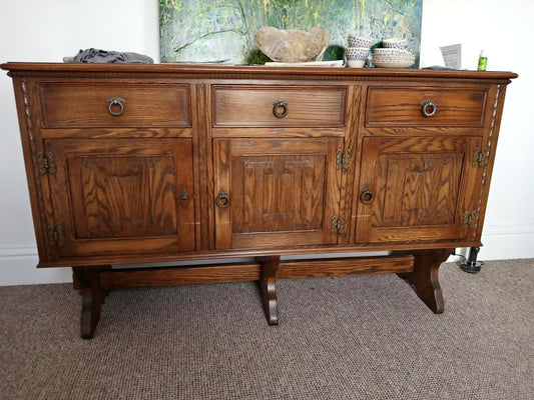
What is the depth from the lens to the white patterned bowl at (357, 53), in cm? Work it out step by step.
Edges: (344, 53), (369, 54)
Actual size across the line of sight ≈ 9.4 cm
Size in pixels = √((369 - 344)² + (54 - 53)²) = 25 px
Focal length ≈ 410 px
Depth = focal length × actual size / size in pixels = 410 × 9.4 / 25 = 154.2 cm
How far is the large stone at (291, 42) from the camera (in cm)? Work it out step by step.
Edges: (254, 43), (328, 44)
Actual size across the line of sight ≈ 27.9 cm
Size in pixels = √((328 - 254)² + (44 - 43)²) = 74 px
Depth = focal length × actual size / size in pixels = 410 × 27.9 / 74 = 154.6 cm
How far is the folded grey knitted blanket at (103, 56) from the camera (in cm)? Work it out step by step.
Edges: (63, 57), (153, 60)
Actual size across the line of sight ≈ 29.1 cm
Size in pixels = √((153 - 63)² + (60 - 57)²) = 90 px
Depth = focal length × actual size / size in pixels = 410 × 29.1 / 90 = 132.6 cm
